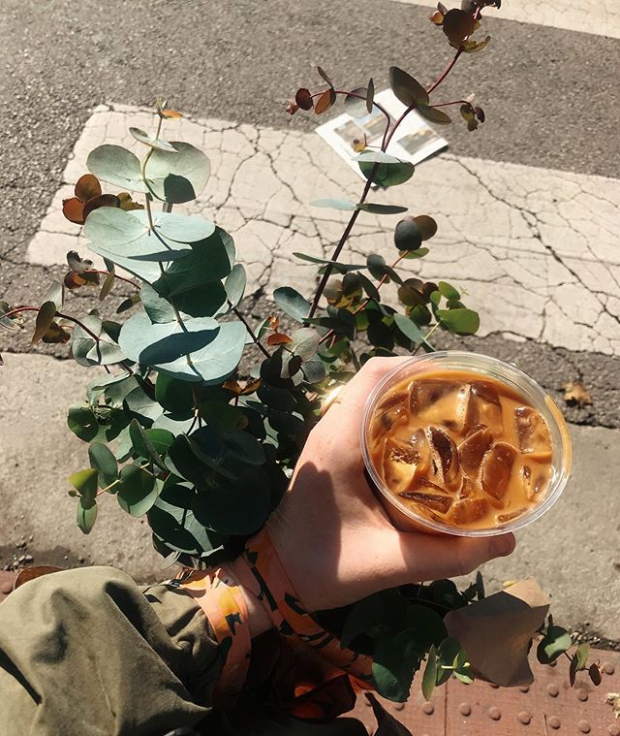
### I need the actual distance from the ice cube located at (498, 469) to the clear plastic cup located at (503, 377), not the on-screen one.
around 6.3 cm

### I need the actual distance from point (232, 602) to the orange patterned ribbon located at (295, 612), not the on-screen one.
around 3.4 cm

### I need the actual distance from the creamy coffee drink located at (460, 449) to point (56, 595), not the on-screen one.
around 20.2 cm

### I need the actual distance from point (398, 568) to point (270, 570), not the on-screen one.
around 7.3 cm

### What's the depth to the orange patterned ribbon located at (295, 612)?
around 53.0 cm

### Check whether the distance from the camera to the ice cube located at (498, 469) is below 70 cm. Write 1 for yes and 0 for no.
1

### i need the depth for the clear plastic cup
around 53.3 cm

